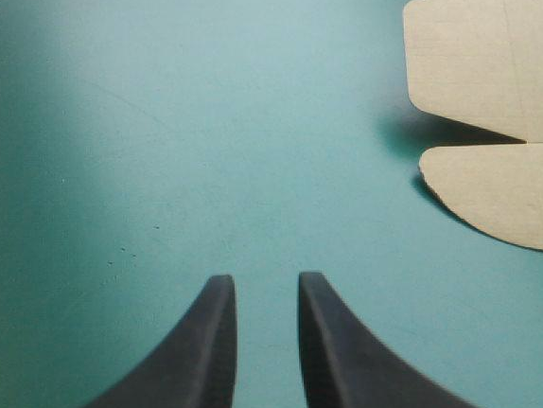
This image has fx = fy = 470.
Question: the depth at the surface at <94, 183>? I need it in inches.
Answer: About 15.3 in

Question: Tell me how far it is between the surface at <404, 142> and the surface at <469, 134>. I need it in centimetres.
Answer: About 6.6 cm

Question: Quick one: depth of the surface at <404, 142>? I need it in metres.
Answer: About 0.440 m

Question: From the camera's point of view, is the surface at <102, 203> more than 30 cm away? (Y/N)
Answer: Y

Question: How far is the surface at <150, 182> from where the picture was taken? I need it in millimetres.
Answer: About 394 mm

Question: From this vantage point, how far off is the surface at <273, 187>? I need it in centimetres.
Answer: About 39.6 cm

